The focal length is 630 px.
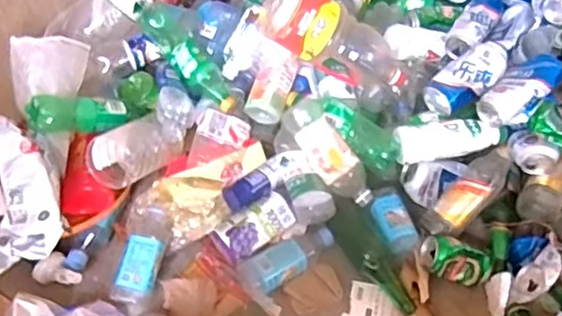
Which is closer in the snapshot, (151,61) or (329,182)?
(329,182)

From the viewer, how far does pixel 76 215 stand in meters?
1.057

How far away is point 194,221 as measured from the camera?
109.2cm

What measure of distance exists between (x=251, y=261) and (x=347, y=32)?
415 millimetres

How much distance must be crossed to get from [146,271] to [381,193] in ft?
1.348

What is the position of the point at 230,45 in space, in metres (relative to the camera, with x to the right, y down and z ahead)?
(-0.091, -0.205, 1.154)

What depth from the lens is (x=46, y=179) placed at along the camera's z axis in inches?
37.83

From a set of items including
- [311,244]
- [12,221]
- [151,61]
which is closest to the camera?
[12,221]

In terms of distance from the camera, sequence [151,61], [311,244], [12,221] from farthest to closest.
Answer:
[151,61] → [311,244] → [12,221]

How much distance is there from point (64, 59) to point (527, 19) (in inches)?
33.26

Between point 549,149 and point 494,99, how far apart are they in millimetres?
122

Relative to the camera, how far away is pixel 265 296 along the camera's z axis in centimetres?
103.9

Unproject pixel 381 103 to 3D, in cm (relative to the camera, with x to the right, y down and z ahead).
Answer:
(18.8, -10.1, 116.7)

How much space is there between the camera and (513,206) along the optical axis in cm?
104.7

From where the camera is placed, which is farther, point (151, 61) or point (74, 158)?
point (151, 61)

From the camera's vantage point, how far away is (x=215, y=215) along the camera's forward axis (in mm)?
1097

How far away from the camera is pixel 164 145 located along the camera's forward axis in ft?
3.613

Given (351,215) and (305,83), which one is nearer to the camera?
(351,215)

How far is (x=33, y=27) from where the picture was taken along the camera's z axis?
1.151 meters

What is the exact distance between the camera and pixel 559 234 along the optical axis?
101.9 centimetres

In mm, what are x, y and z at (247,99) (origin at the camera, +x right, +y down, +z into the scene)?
(-59, -106, 1145)

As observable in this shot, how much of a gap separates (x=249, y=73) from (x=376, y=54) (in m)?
0.236

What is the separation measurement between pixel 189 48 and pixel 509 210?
61.6 cm
